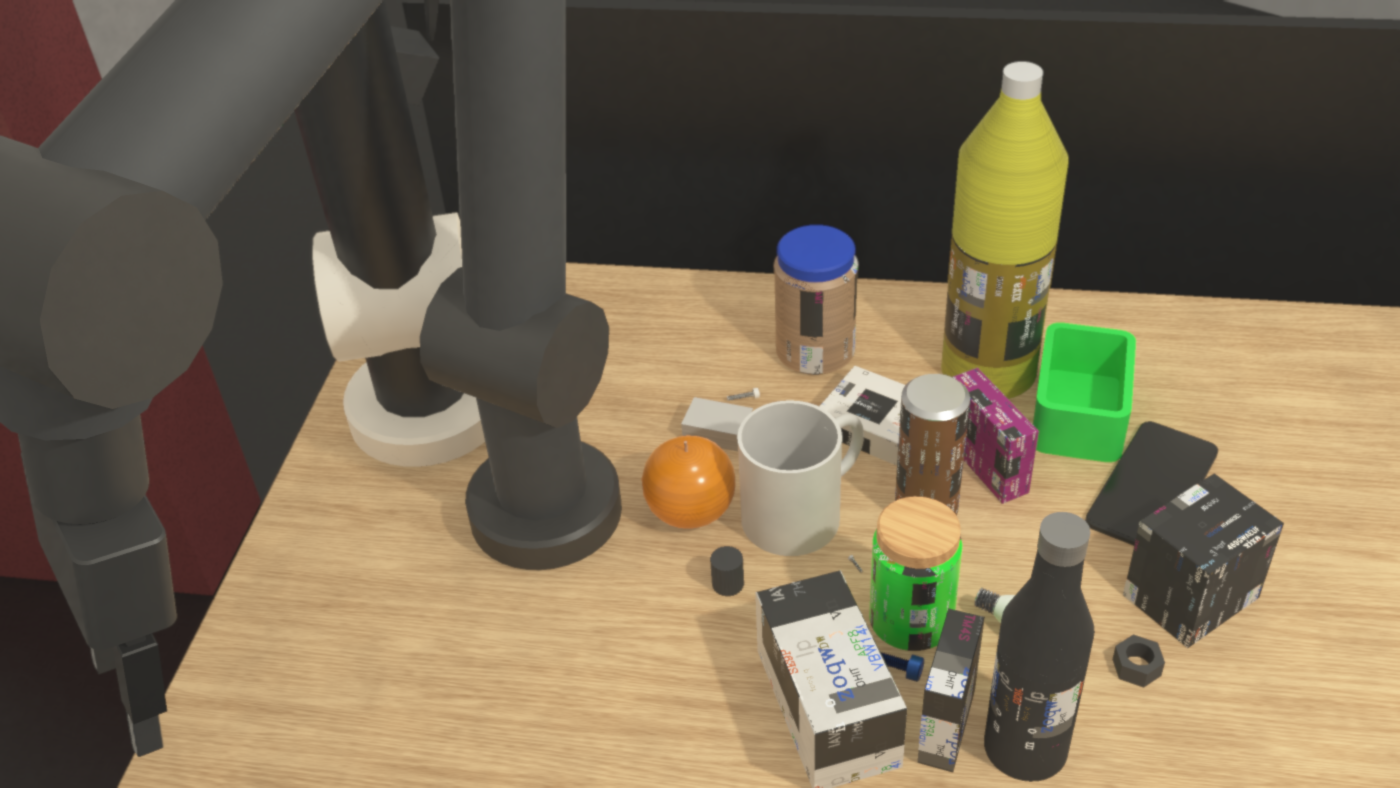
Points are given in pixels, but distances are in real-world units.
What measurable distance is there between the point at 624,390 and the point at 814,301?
0.656ft

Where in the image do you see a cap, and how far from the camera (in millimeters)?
(727, 571), 1122 millimeters

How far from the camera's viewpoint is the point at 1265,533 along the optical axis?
104.8 cm

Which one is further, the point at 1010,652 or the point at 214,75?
the point at 1010,652

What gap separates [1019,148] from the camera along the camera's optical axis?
113.0 cm

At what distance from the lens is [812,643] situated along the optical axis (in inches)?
39.92

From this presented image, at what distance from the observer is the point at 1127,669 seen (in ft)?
3.456

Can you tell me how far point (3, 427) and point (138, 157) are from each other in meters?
1.744

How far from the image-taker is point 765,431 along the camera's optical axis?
1179mm

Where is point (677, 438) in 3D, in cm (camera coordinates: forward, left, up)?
(118.3, 1.9, -3.7)

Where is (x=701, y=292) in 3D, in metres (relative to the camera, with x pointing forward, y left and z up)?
(1.433, -0.002, 0.102)

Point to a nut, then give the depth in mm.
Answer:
[1140,651], 1074 mm

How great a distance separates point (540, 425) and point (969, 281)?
39.3 cm

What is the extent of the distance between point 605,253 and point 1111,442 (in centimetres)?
71.2

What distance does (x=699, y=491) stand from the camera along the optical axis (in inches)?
45.32

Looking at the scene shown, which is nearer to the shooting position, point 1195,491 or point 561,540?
point 1195,491

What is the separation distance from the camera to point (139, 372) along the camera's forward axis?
2.090ft

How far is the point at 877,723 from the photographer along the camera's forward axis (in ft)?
3.187

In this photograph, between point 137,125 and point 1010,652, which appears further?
point 1010,652
